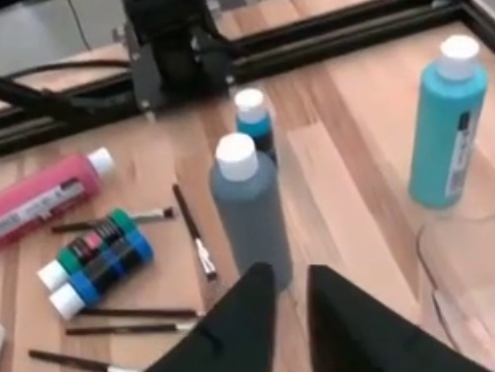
vertically in the picture, does the grey bottle at (244, 172) go down or up to reach the light blue bottle at (454, 82)?
up
Would the gripper, opening to 80mm, be wide enough for the light blue bottle at (454, 82)? True or false?
true
From the light blue bottle at (454, 82), in which camera directions and by how much does the small blue paint bottle at (250, 121) lie? Left/right, up/down, forward/back please. Answer in millimetres. No need to be exact.
153mm left, 15mm down, 97mm forward
Seen from the wrist camera, is moving the light blue bottle at (454, 82) toward the grey bottle at (244, 172) a move to the right or to the left?
left
